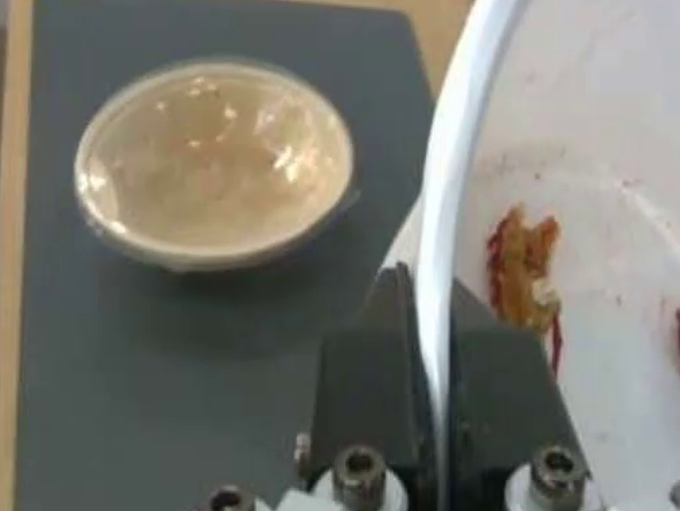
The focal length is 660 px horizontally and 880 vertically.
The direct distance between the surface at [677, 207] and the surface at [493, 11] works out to 121 mm.
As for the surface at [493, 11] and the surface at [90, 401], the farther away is the surface at [90, 401].
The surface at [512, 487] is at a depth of 85 mm.
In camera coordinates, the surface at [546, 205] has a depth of 202 mm.
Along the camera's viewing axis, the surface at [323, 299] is 556 mm out.
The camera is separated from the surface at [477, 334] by 112 mm.
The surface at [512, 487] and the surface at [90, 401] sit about 434 mm from each other.
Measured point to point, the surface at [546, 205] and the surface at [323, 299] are 364 mm apart.
